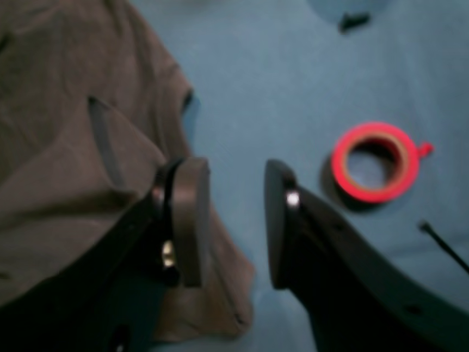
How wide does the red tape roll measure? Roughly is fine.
Around 2 inches, I'd say.

